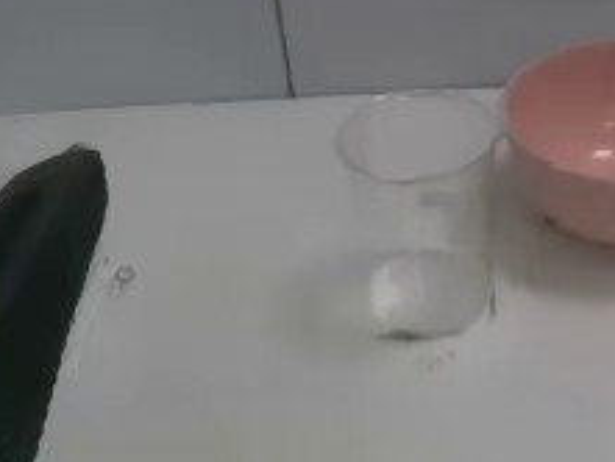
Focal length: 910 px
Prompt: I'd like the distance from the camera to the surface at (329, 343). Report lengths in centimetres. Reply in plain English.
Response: From the viewpoint of this photo, the surface at (329, 343) is 47.5 cm away.

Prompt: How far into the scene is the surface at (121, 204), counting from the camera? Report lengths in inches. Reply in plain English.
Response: The estimated depth of the surface at (121, 204) from the camera is 23.5 in.

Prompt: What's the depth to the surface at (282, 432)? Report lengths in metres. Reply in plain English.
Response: The camera is separated from the surface at (282, 432) by 0.436 m.

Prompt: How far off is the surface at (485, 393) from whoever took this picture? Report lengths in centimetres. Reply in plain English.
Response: Along the camera's viewing axis, the surface at (485, 393) is 43.6 cm out.

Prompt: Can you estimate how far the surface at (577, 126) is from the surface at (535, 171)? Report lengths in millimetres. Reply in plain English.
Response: The distance separating the surface at (535, 171) and the surface at (577, 126) is roughly 89 mm.

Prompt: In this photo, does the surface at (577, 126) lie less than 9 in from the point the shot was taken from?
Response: no

